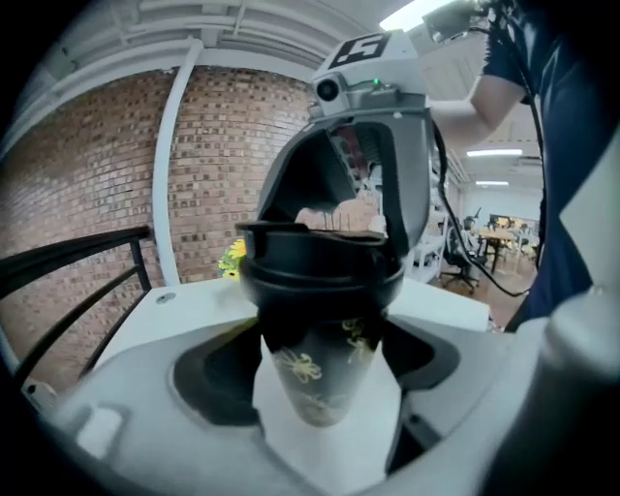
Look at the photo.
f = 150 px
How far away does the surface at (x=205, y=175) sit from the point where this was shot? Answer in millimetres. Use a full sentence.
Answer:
From where the picture was taken, the surface at (x=205, y=175) is about 821 millimetres away.
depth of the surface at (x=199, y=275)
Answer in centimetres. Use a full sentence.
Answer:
In this image, the depth of the surface at (x=199, y=275) is roughly 90.3 centimetres.
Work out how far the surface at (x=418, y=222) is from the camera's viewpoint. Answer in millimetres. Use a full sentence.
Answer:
The camera is separated from the surface at (x=418, y=222) by 61 millimetres.
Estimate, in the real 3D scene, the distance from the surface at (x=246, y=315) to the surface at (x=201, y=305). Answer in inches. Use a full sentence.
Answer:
The distance from the surface at (x=246, y=315) to the surface at (x=201, y=305) is 5.3 inches.
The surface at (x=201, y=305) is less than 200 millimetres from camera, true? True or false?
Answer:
false
